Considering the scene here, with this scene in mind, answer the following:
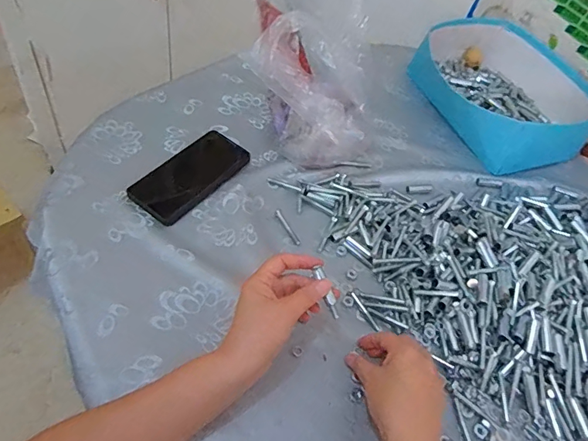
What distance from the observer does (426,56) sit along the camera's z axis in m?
0.776

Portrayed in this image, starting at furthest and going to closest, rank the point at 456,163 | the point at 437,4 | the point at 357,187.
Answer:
the point at 437,4 > the point at 456,163 > the point at 357,187

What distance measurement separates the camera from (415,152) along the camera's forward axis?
0.705 metres

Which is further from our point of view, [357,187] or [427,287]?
[357,187]

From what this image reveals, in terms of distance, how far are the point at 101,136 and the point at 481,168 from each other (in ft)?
1.895

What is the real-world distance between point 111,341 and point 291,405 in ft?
0.634

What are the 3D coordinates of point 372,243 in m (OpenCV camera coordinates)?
(0.102, 0.030, 0.566)

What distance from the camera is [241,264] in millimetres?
526

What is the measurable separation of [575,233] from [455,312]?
8.98 inches

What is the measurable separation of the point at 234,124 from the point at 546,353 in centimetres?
51.3

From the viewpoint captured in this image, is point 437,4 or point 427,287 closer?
point 427,287

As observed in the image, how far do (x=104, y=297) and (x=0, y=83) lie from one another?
1440 millimetres

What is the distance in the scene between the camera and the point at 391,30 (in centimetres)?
105.2

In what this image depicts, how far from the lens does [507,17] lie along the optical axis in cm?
86.1

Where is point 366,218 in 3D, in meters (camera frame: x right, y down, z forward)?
(0.097, -0.003, 0.586)

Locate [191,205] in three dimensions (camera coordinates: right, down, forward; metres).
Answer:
(-0.132, -0.019, 0.562)

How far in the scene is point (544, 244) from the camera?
22.56 inches

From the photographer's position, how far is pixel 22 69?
46.57 inches

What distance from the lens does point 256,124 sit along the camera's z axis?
686mm

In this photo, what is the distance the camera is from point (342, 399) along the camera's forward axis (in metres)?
0.444

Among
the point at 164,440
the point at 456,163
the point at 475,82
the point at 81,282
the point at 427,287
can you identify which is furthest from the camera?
the point at 475,82

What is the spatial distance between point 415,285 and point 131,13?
3.605 feet

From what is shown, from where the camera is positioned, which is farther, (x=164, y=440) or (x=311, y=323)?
(x=311, y=323)
